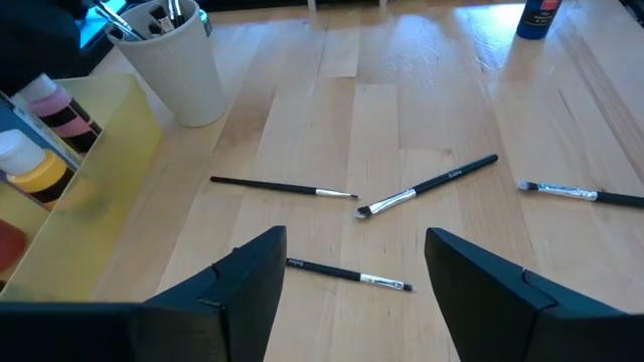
To bring the jaws onto the blue bottle vertically in the wrist view, the gripper should travel 3.8 in up.
The forward distance from the fingertips along the tool axis to the white cap at pixel (23, 155) is 4.8 in.
The sideways correction needed to align the end effector with the white cap at pixel (23, 155) is 8.7 in left.
To line the gripper up with the blue bottle, it needs to move 9.1 in right.
